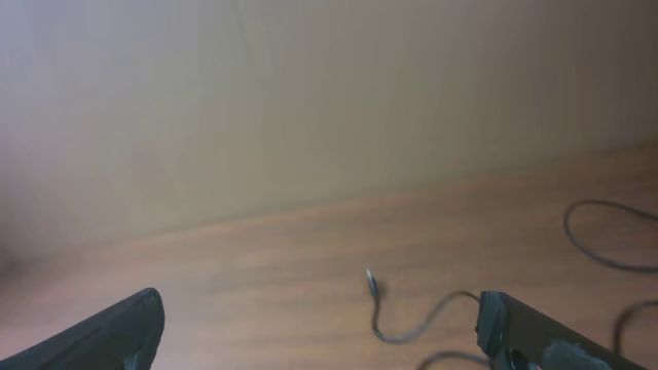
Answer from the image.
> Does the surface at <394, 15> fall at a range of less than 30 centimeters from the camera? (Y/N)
N.
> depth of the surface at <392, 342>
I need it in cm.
32.9 centimeters.
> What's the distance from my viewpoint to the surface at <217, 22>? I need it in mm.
573 millimeters.
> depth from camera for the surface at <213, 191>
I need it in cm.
71.5 centimeters.
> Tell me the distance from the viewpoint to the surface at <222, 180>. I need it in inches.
27.6 inches.
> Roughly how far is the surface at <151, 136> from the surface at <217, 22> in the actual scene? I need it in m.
0.271 meters.
